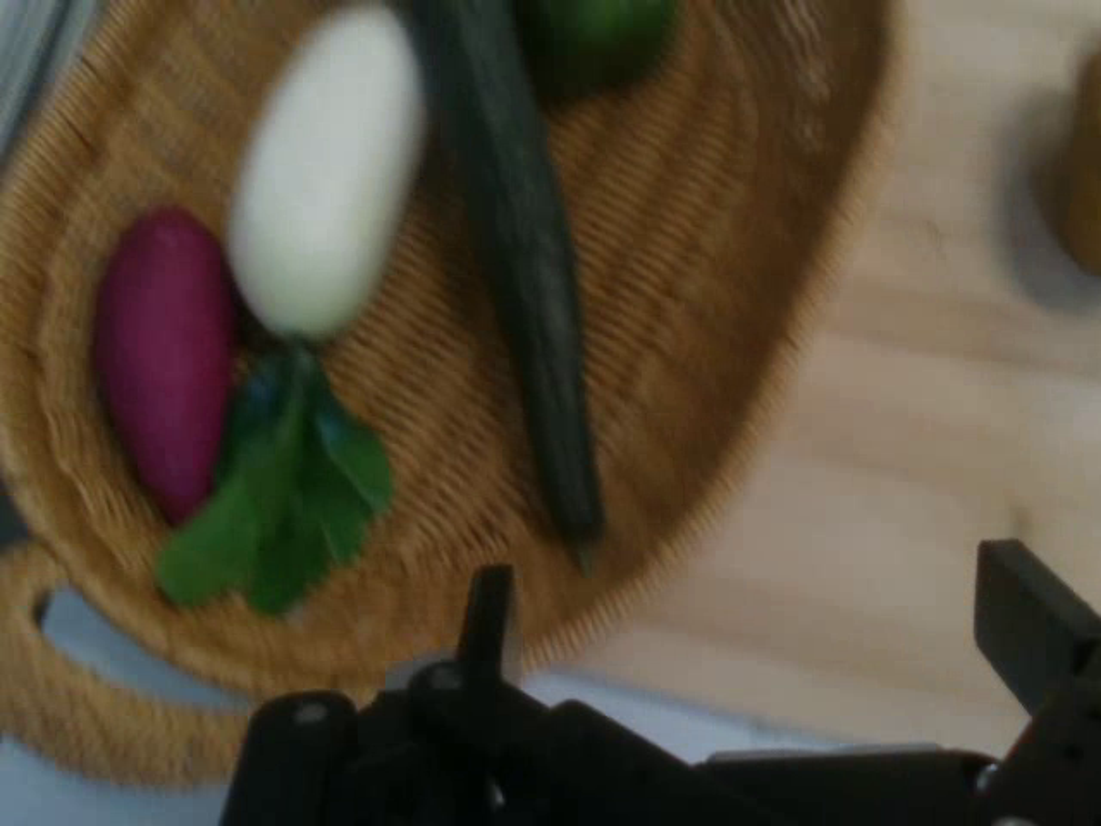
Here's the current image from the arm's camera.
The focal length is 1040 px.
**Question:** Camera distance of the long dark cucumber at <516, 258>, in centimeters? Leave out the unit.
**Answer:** 36.1

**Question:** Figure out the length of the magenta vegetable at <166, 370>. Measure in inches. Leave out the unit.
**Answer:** 4.4

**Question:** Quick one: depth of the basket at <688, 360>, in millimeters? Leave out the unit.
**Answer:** 386

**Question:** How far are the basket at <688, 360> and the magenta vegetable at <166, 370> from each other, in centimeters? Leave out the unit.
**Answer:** 18.5

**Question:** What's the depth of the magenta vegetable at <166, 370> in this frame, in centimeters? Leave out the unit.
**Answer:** 35.8

